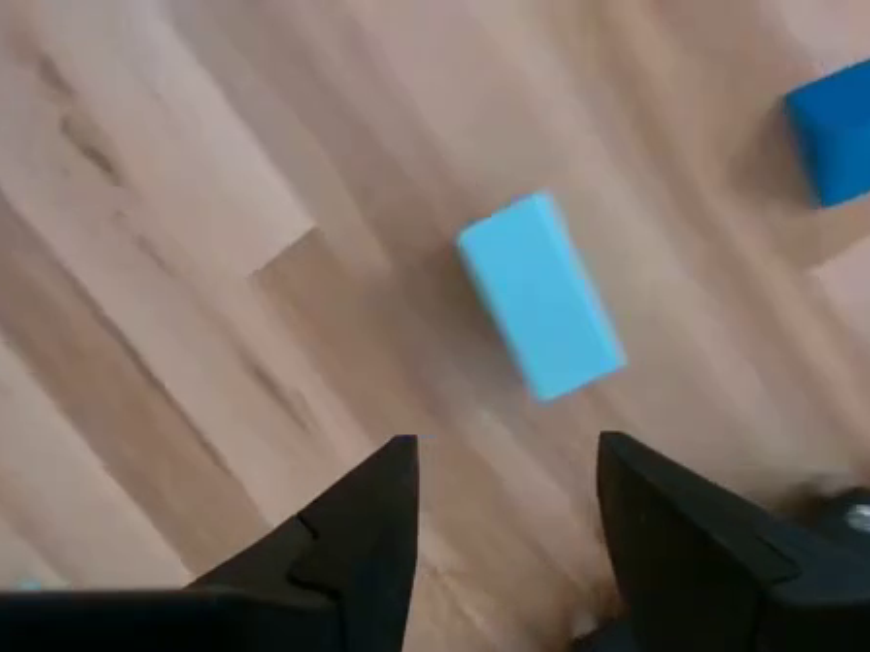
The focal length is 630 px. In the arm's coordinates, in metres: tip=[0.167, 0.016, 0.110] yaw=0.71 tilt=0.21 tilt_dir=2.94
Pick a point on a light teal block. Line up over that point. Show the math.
Light teal block: at (540, 293)
Spot straight below the gripper: (529, 354)
Offset right in the picture ~ 0.003 m
Offset up in the picture ~ 0.019 m
Picture right, in the arm's axes = (cos(yaw), sin(yaw)) = (cos(0.71), sin(0.71)) = (0.758, 0.652)
Picture up, in the arm's axes = (-sin(yaw), cos(yaw)) = (-0.652, 0.758)
Move = offset right * picture right + offset up * picture up = 0.003 * (0.758, 0.652) + 0.019 * (-0.652, 0.758) = (-0.010, 0.016) m
New position = tip + move = (0.167, 0.016) + (-0.010, 0.016) = (0.157, 0.032) m
Distance to move = sqrt((-0.010)**2 + 0.016**2) = 0.019 m
Lined up already (within 0.02 m)? 0.019 < 0.02, so yes
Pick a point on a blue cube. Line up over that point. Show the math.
Blue cube: at (857, 129)
Spot straight below the gripper: (529, 354)
Offset right in the picture ~ 0.098 m
Offset up in the picture ~ 0.070 m
Picture right, in the arm's axes = (cos(yaw), sin(yaw)) = (cos(0.71), sin(0.71)) = (0.758, 0.652)
Picture up, in the arm's axes = (-sin(yaw), cos(yaw)) = (-0.652, 0.758)
Move = offset right * picture right + offset up * picture up = 0.098 * (0.758, 0.652) + 0.070 * (-0.652, 0.758) = (0.029, 0.117) m
New position = tip + move = (0.167, 0.016) + (0.029, 0.117) = (0.196, 0.133) m
Distance to move = sqrt(0.029**2 + 0.117**2) = 0.121 m
Lined up already (within 0.02 m)? 0.121 >= 0.02, so no
